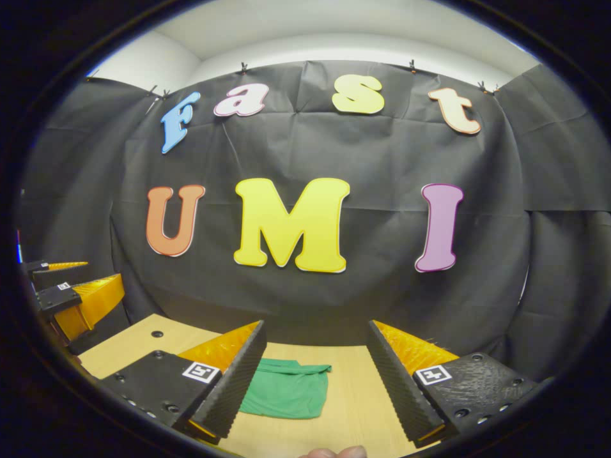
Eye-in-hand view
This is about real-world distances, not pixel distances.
The segment joining the spot at <231, 312> and the spot at <248, 217> has a length of 14.6 inches.
Measured from the camera, the spot at <462, 251> is 19.8 inches away.
In camera coordinates, the spot at <183, 151> has a depth of 25.4 inches.
The spot at <248, 217> has a depth from the camera of 23.8 inches.
The spot at <344, 377> is at a depth of 17.5 inches.
The segment joining the spot at <395, 235> and the spot at <268, 274> has a length of 15.6 inches.
